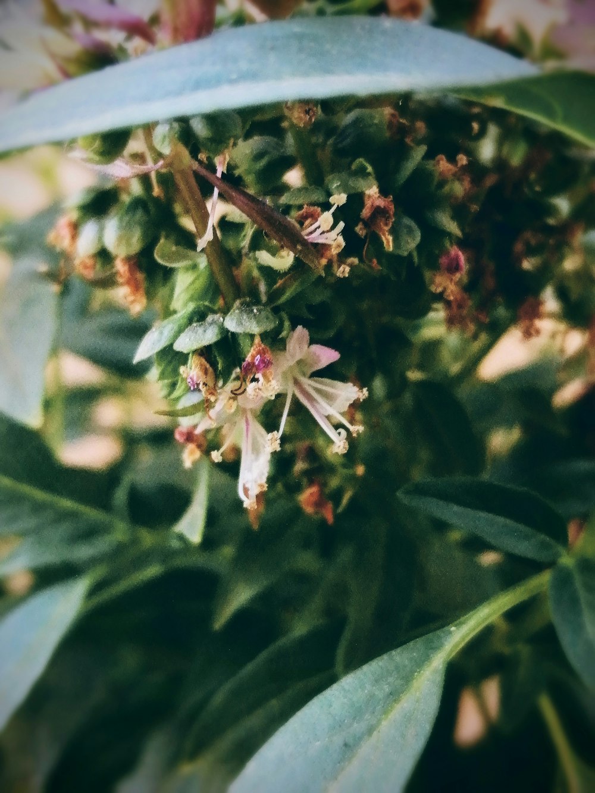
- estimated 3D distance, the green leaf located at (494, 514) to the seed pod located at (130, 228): 1.9 inches.
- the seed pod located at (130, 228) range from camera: 4.2 inches.
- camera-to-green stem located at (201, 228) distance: 4.1 inches.
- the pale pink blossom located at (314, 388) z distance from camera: 4.3 inches.
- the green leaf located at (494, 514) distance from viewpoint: 4.5 inches.
